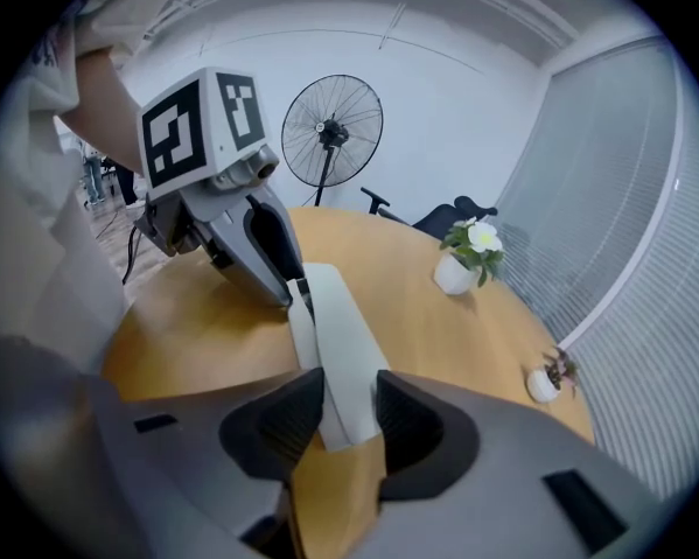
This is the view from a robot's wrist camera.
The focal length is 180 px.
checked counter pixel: Checked counter not found.
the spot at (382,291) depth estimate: 0.260 meters.
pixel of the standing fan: (331,128)
